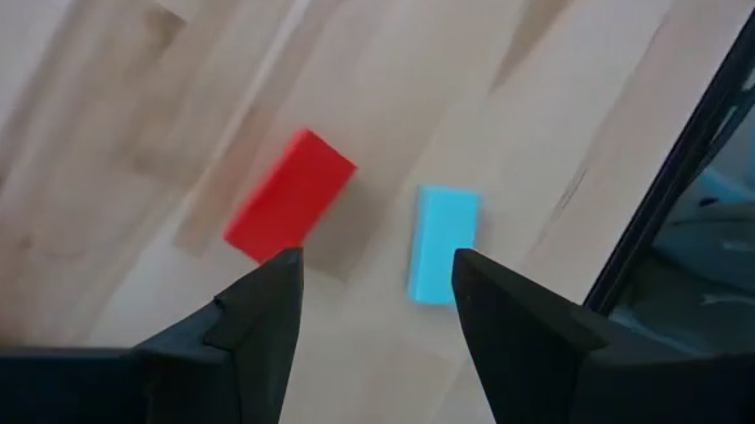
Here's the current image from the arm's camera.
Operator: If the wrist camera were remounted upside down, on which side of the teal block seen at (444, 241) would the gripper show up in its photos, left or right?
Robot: right
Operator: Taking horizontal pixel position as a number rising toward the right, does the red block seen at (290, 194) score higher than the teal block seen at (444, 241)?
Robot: no
